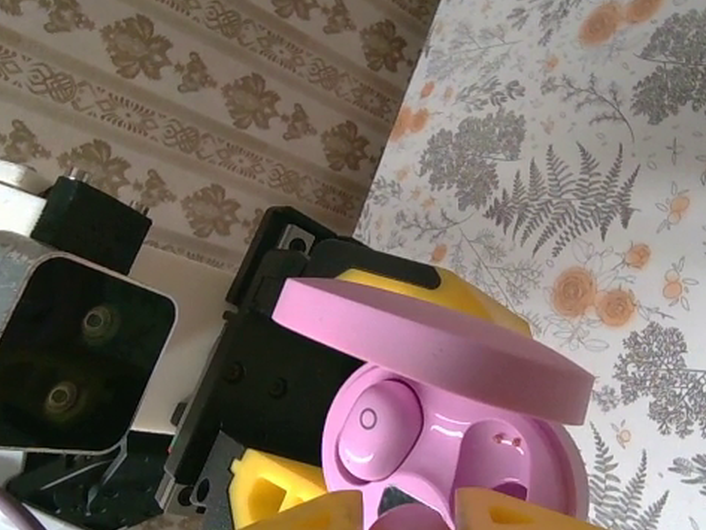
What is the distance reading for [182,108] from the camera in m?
0.697

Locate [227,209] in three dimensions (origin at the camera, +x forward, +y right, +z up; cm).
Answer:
(74.7, -15.5, 6.8)

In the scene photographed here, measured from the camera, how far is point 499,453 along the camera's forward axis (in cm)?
11.2

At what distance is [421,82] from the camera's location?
2.342 feet

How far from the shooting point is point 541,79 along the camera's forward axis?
53.8 cm

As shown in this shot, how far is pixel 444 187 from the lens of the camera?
616 millimetres

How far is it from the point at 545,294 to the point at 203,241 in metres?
0.444

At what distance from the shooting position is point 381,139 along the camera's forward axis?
2.686 feet

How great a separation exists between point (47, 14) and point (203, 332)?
58.1cm

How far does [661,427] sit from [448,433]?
303mm

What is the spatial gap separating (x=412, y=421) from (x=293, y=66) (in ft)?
2.259

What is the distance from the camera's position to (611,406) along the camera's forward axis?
384 mm

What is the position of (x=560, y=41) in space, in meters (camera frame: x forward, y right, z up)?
(0.529, 0.191, 0.206)

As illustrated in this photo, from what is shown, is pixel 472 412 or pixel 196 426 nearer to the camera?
pixel 472 412

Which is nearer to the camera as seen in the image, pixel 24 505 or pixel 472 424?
pixel 472 424

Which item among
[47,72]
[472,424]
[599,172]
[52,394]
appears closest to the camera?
[472,424]

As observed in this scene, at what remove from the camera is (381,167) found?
28.99 inches

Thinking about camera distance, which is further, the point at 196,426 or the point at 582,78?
the point at 582,78

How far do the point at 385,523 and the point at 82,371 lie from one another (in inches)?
3.46

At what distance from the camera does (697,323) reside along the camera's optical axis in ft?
1.150

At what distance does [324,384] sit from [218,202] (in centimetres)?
59.1

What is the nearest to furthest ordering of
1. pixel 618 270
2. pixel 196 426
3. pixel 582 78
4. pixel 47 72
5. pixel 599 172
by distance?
pixel 196 426 < pixel 618 270 < pixel 599 172 < pixel 582 78 < pixel 47 72

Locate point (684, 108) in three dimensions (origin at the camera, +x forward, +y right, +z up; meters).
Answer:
(0.403, 0.238, 0.113)
